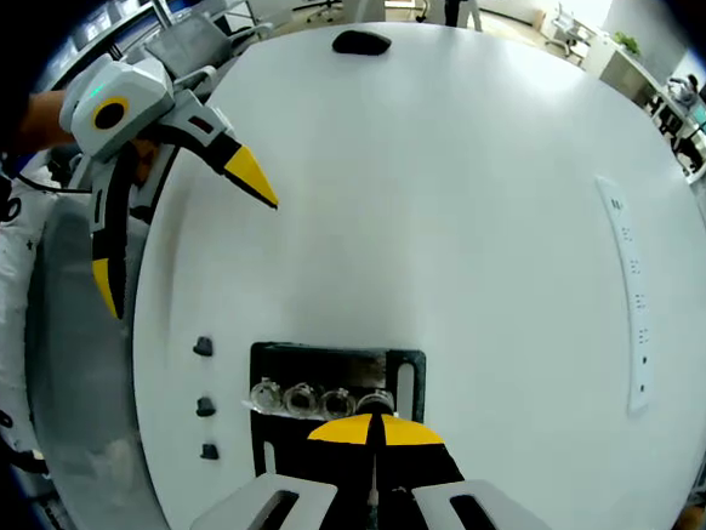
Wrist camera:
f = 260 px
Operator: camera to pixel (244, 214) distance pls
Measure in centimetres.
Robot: around 23.0 cm
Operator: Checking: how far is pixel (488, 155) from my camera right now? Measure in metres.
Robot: around 0.224 m
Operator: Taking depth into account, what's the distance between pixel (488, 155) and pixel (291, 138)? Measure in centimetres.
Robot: around 20.8 cm
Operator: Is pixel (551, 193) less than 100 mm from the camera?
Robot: no
